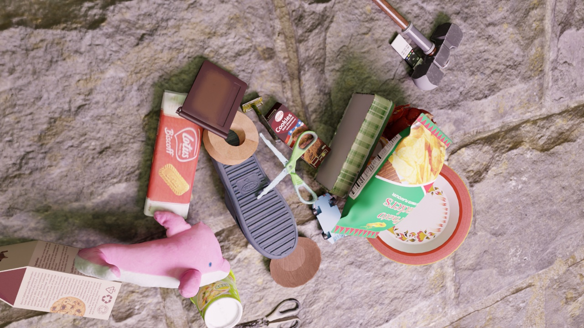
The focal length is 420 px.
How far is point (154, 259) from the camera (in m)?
0.640
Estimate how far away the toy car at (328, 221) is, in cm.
89.1
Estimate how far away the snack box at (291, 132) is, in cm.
81.3
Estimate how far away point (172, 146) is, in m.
0.714
